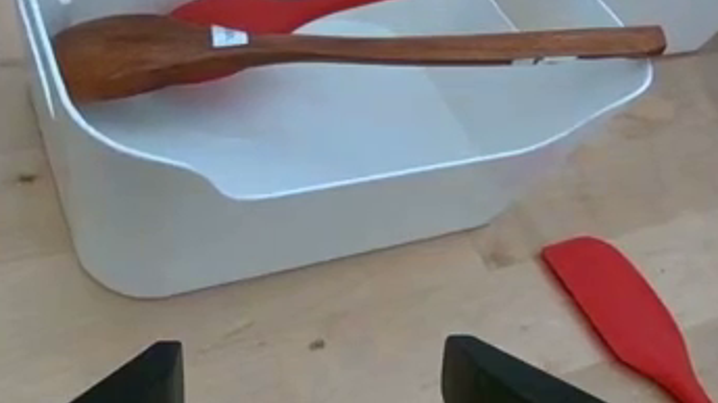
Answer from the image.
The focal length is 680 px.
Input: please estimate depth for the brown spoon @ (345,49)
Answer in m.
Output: 0.246
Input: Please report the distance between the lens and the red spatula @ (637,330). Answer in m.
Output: 0.282
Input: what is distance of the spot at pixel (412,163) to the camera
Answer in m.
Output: 0.300
